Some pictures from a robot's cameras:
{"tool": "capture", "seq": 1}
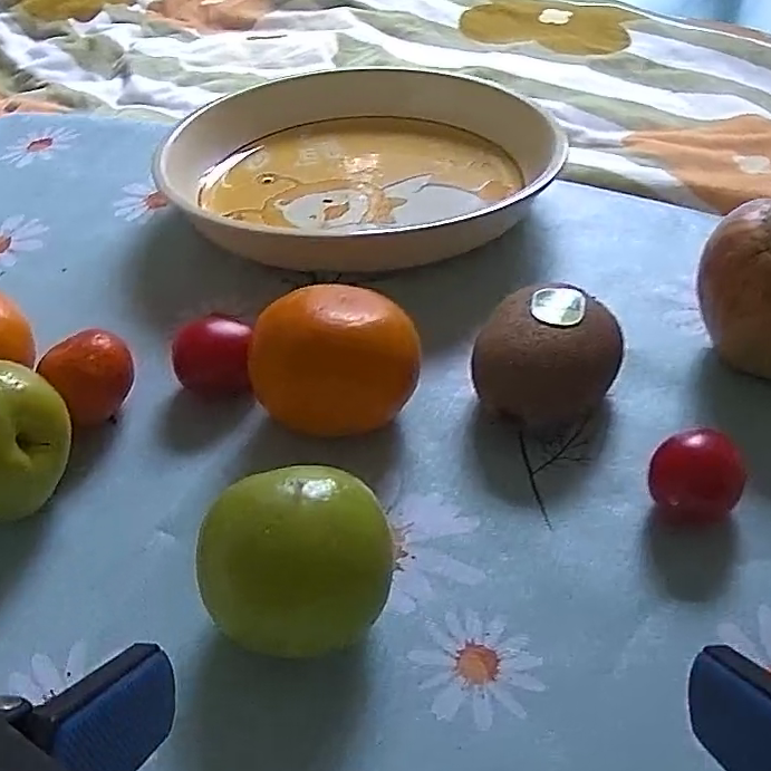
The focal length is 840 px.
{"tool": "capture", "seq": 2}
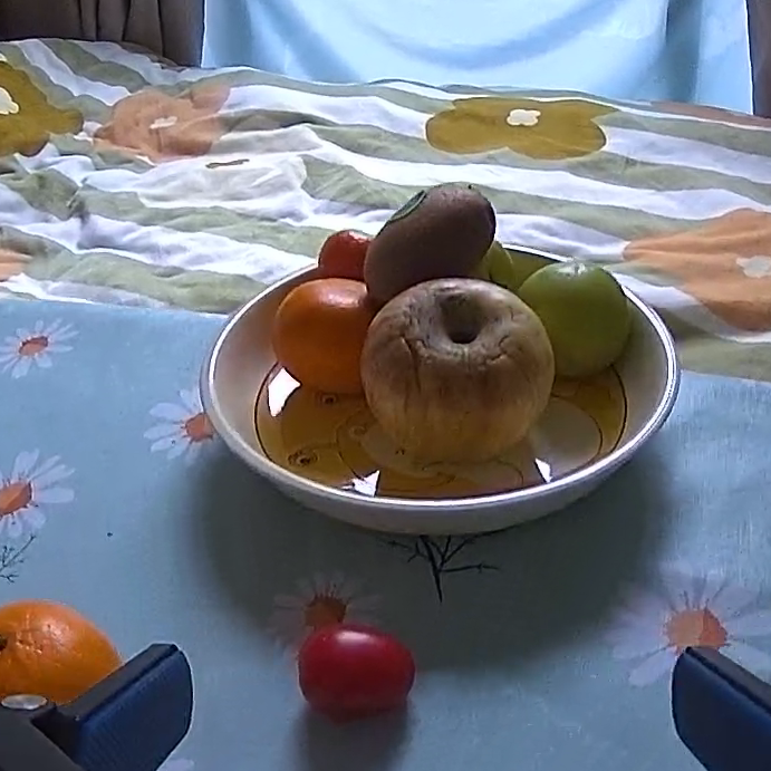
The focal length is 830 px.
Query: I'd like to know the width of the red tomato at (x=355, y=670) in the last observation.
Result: approx. 36 millimetres
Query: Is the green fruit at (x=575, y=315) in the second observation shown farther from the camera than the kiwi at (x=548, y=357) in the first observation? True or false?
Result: true
